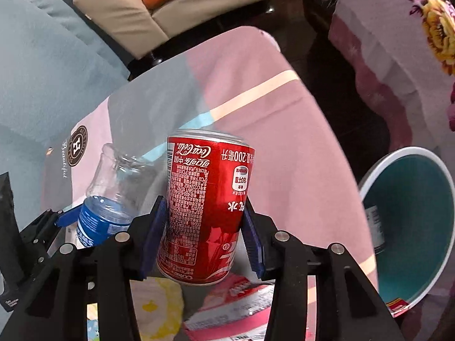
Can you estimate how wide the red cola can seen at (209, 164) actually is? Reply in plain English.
Probably around 4.2 cm.
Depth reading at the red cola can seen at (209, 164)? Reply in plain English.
Estimated at 9.6 cm.
